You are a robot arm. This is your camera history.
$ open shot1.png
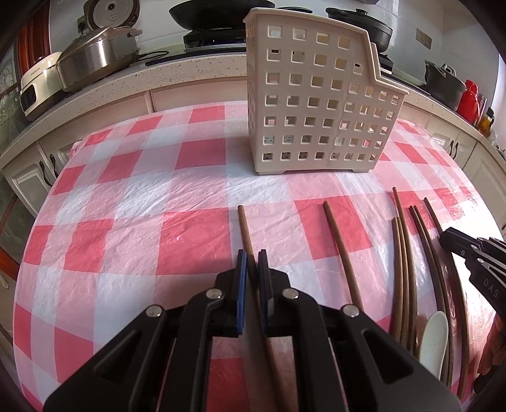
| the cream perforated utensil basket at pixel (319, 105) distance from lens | 133mm. |
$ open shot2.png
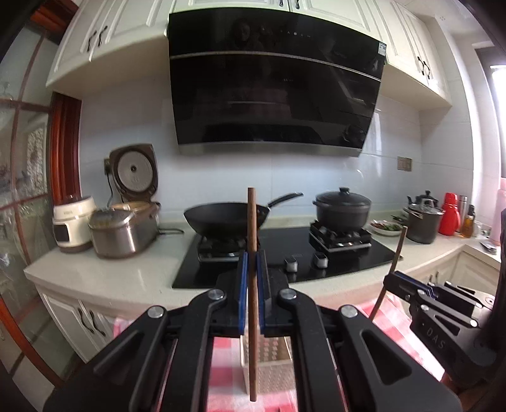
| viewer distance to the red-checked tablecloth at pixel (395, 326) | 363mm. |
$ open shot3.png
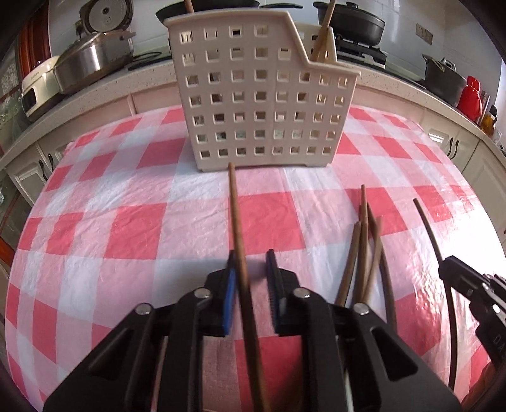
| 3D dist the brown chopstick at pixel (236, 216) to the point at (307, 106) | 107mm. |
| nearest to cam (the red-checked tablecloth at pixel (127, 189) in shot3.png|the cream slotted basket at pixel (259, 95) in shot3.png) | The cream slotted basket. |
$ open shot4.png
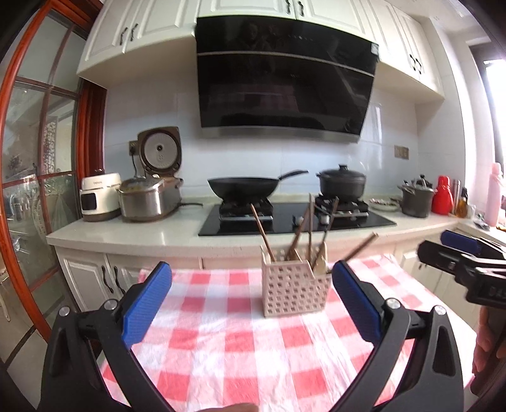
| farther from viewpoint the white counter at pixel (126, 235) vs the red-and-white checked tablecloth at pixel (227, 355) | The white counter. |
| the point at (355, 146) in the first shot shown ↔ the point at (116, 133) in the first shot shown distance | 370mm. |
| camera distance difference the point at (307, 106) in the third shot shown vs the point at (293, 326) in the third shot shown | 73mm. |
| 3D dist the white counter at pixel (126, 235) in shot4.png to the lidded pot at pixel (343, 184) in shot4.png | 887mm. |
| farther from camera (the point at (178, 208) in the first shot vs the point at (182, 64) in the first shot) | The point at (182, 64) in the first shot. |
